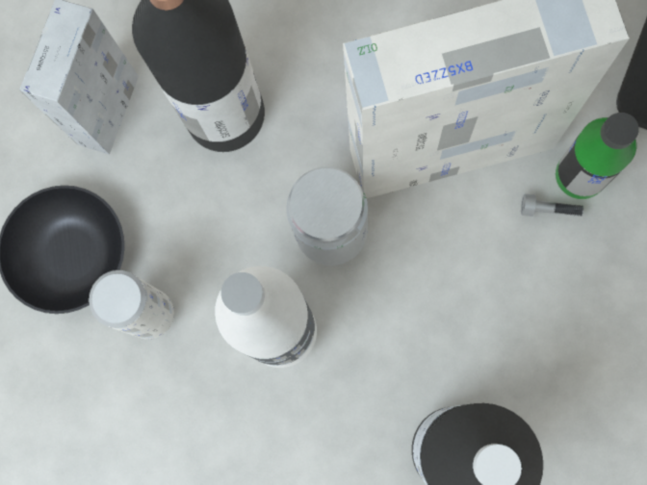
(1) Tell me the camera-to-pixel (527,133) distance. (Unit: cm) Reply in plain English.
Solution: Its depth is about 89.3 cm.
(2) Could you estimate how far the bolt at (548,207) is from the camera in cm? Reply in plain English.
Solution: It's roughly 95.7 cm from the lens.
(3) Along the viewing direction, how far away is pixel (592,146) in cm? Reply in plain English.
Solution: The camera is 85.4 cm from pixel (592,146).
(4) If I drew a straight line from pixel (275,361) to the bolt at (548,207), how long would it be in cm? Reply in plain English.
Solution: Best guess: 32.6 cm.
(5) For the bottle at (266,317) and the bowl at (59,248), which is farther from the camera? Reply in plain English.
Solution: The bowl, by depth.
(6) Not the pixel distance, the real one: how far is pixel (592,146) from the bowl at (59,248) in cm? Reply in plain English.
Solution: It's about 55.2 cm.
